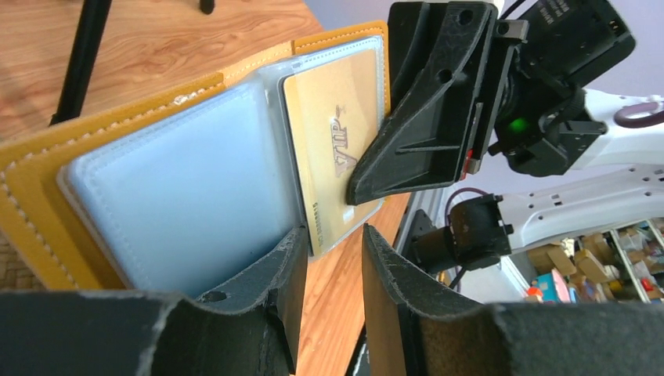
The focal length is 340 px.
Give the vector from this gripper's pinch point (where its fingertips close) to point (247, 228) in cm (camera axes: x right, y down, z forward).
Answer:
(-2.9, -0.5, -3.6)

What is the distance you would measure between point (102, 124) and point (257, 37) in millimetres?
469

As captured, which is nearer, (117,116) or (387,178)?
(117,116)

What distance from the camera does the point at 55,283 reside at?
0.080 metres

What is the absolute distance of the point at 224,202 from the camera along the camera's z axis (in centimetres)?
10.4

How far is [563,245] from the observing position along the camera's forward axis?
376.5cm

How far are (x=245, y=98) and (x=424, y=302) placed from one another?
76 mm

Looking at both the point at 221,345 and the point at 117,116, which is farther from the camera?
the point at 117,116

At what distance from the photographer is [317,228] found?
0.496 ft

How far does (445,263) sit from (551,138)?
274mm

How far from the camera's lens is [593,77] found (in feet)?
0.815

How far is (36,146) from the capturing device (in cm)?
6.9

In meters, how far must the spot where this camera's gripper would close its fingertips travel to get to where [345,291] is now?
0.270

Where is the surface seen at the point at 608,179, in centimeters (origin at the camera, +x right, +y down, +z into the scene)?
(32.6, -1.4, 40.3)

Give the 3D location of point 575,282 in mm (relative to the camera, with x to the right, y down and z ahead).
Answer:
(2633, 1012, 3716)

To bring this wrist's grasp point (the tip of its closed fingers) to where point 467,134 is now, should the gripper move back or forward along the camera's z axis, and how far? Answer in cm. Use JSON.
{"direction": "forward", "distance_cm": 4.9}

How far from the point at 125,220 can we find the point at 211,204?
0.077ft

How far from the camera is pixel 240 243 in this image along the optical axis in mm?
113

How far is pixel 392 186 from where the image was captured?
0.183 m

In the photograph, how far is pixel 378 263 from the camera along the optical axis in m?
0.098

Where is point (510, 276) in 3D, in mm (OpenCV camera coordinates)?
(415, 205, 811)

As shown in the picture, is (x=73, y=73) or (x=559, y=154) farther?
(x=559, y=154)

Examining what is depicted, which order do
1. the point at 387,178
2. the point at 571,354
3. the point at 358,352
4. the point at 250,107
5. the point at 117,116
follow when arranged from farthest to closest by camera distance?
the point at 358,352 → the point at 387,178 → the point at 250,107 → the point at 117,116 → the point at 571,354

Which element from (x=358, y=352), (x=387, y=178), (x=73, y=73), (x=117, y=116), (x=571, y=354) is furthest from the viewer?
(x=358, y=352)

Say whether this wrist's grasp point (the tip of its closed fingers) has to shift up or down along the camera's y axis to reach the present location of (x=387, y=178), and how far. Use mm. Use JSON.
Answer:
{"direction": "up", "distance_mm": 24}

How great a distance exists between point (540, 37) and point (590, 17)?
27 mm

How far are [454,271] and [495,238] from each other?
151 mm
